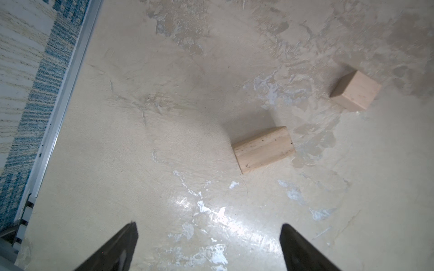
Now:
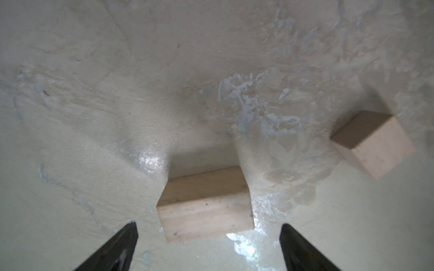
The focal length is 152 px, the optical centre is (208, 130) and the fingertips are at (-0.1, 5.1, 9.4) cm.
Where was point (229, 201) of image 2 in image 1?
[275, 136]
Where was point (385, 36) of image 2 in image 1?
[339, 36]
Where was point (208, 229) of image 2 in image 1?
[267, 158]
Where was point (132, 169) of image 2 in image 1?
[208, 142]
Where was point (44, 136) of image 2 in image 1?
[157, 131]
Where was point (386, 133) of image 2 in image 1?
[358, 80]
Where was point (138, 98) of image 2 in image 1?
[209, 98]
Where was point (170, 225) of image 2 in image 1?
[243, 160]
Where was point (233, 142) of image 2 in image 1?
[268, 112]
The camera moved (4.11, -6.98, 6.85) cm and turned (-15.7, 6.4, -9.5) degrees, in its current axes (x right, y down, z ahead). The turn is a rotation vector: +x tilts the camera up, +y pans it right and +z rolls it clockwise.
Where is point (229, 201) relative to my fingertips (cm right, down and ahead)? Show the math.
In image 1: (275, 136)
Lens distortion: small
Corrected for the turn = (275, 136) rotated by (15.7, -6.4, 9.5) degrees = (258, 104)
Disparity in y = 104 − 201 = -97 px
Pixels from centre = 104 − 130 = -26 px
Depth = (focal length × move down − pixels from centre × move ahead) ÷ disparity = (152 × (-6.98) − (-26) × 6.85) ÷ (-97) = (-1060.96 − (-178.1)) ÷ (-97) = -882.86 ÷ (-97) = 9.1 cm
Right of the camera ≈ 1.2 cm
Down from the camera ≈ 4.0 cm
From the fingertips = (right, down, depth) − fingertips = (1.2, 4.0, 9.1) − (-0.1, 5.1, 9.4) = (1.3, -1.1, -0.3) cm
Is that point where the fingertips would close? maybe
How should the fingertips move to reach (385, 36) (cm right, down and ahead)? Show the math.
In image 1: (339, 36)
Lens distortion: small, but non-square pixels can throw off triangulation
Depth ≈ 9.7 cm
Right of the camera ≈ 11.4 cm
Down from the camera ≈ -5.6 cm
From the fingertips = (right, down, depth) − fingertips = (11.4, -5.6, 9.7) − (-0.1, 5.1, 9.4) = (11.5, -10.7, 0.3) cm
Is that point where the fingertips would close? no
